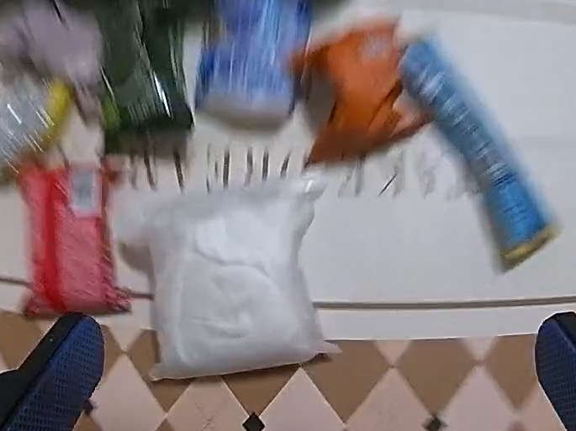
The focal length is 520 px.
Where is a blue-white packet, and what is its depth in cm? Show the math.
Pixel: (252, 51)
Edge pixels: (208, 41), (292, 59)
Apparent span = sqrt((292 - 208)^2 + (59 - 41)^2) = 86 px
Real span: about 4.8 cm
Depth = focal length * real span / apparent span = 520 * 4.8 / 86 = 29.0 cm
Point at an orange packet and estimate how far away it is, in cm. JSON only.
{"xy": [361, 89], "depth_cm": 25.6}
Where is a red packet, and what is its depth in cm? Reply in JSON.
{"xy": [67, 244], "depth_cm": 25.4}
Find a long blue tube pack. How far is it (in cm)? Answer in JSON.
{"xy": [479, 144], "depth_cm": 27.1}
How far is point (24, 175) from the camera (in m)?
0.276
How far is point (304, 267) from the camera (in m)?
0.274
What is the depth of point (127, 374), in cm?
25.7
